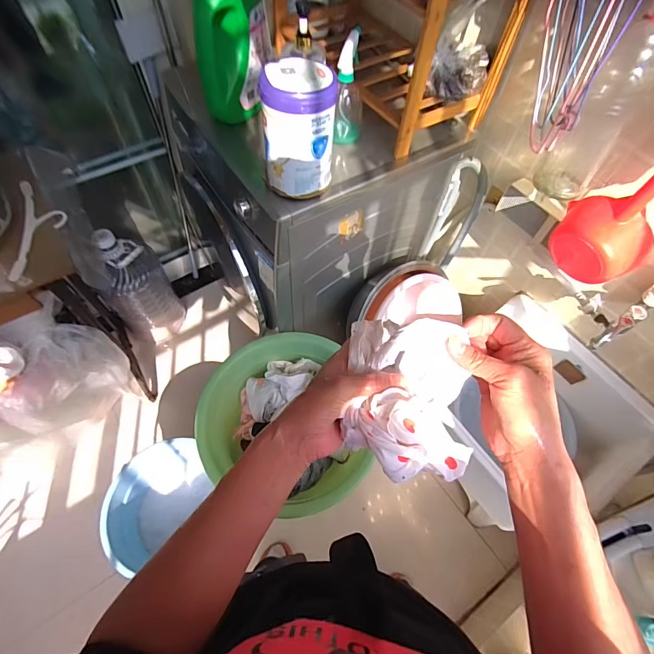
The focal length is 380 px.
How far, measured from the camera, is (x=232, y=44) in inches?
29.86

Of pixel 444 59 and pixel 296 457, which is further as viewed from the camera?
pixel 444 59

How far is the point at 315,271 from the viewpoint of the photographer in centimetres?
94.5

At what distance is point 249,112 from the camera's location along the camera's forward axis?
0.871m

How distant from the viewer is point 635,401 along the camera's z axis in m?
0.937

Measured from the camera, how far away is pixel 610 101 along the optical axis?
617 mm

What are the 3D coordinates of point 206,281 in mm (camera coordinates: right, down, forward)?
(-552, -210, 1758)

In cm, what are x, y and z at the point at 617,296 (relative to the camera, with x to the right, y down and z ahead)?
(63.0, -6.7, 83.3)

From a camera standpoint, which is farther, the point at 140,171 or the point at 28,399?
the point at 140,171

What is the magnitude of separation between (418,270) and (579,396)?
54.9 cm

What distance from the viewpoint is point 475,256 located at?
3.836 ft

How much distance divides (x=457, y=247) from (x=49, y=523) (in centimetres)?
155.9

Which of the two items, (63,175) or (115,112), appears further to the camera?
(115,112)

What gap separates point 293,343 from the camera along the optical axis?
3.806ft

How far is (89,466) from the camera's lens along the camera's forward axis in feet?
4.360

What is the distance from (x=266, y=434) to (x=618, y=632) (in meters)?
0.292

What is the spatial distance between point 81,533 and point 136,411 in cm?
41.5

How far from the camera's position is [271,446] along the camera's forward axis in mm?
330

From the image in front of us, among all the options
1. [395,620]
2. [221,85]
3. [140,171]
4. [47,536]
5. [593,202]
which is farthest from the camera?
[140,171]

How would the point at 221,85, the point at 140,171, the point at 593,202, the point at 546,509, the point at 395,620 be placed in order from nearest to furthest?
the point at 546,509 < the point at 395,620 < the point at 593,202 < the point at 221,85 < the point at 140,171

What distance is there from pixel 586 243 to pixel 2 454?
1637 millimetres

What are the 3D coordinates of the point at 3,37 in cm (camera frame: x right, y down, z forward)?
(-103.6, -92.9, 123.3)

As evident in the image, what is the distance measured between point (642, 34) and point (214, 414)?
107.9 centimetres
